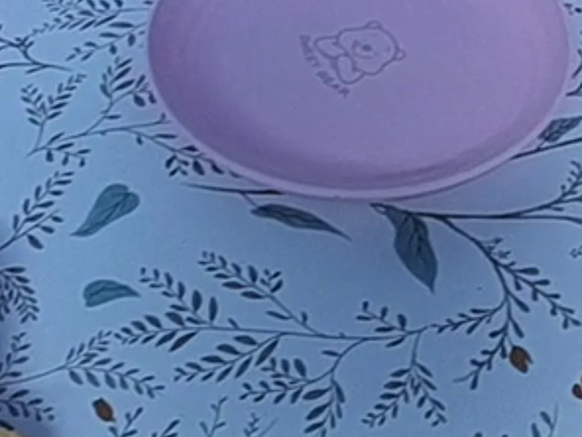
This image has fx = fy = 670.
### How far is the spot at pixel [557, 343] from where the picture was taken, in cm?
About 23.6 cm from the camera.

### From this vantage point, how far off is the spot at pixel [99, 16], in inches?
13.6 in from the camera.

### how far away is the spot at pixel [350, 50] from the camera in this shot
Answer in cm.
31.2 cm or so.

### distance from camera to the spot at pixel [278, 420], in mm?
Maybe 231 mm.

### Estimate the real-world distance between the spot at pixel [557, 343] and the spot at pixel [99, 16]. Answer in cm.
Just about 28.0 cm.

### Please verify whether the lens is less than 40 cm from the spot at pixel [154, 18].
Yes.

